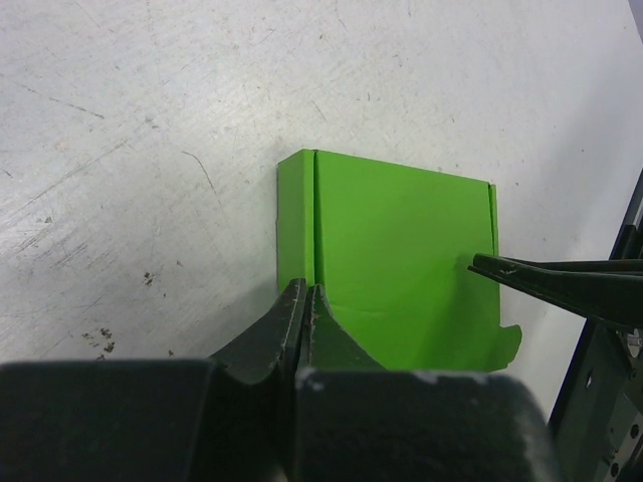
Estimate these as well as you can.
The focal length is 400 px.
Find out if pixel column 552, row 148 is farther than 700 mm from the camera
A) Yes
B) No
B) No

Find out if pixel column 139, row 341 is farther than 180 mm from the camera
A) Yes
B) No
B) No

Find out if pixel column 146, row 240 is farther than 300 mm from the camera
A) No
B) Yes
A) No

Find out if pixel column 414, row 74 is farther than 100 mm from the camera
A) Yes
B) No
A) Yes

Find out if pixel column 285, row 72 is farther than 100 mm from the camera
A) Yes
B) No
A) Yes

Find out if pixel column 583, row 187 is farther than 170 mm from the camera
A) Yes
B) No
A) Yes

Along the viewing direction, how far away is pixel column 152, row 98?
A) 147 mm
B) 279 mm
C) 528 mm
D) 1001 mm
A) 147 mm

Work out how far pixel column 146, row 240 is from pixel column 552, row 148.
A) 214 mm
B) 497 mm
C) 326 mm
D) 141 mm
C) 326 mm

